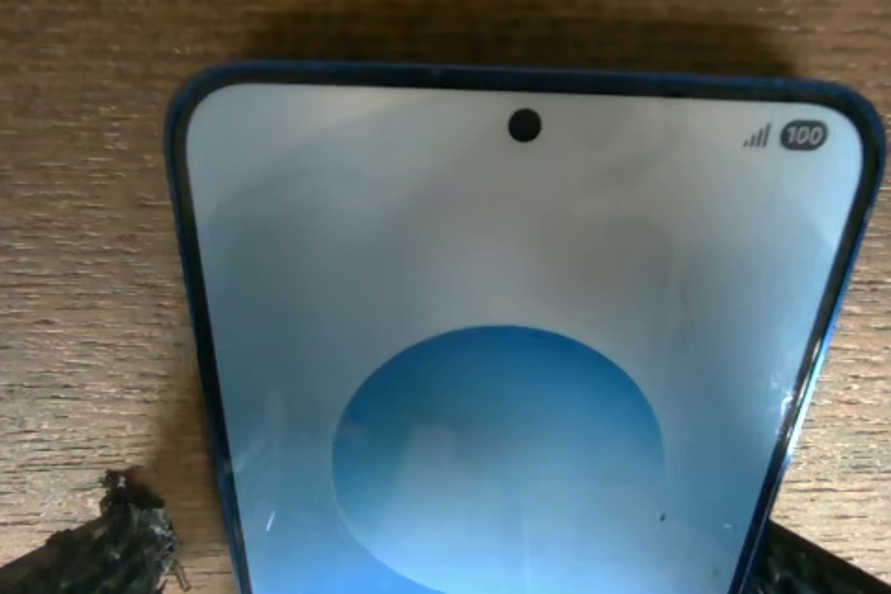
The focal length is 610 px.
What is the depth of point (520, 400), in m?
0.078
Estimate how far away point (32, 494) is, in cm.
9.5
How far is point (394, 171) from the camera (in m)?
0.066
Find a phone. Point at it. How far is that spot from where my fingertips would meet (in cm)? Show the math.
Where the fingertips would meet: at (449, 544), depth ≈ 9.5 cm
Phone: at (518, 258), depth ≈ 7.0 cm
Forward = object depth − fingertip depth = 7.0 − 9.5 = -2.5 cm
Right of the fingertips ≈ 0.8 cm
Down from the fingertips ≈ -4.2 cm
Straight-line distance = √(forward² + right² + down²) = √((-2.5)² + 0.8² + (-4.2)²) = 5.0 cm
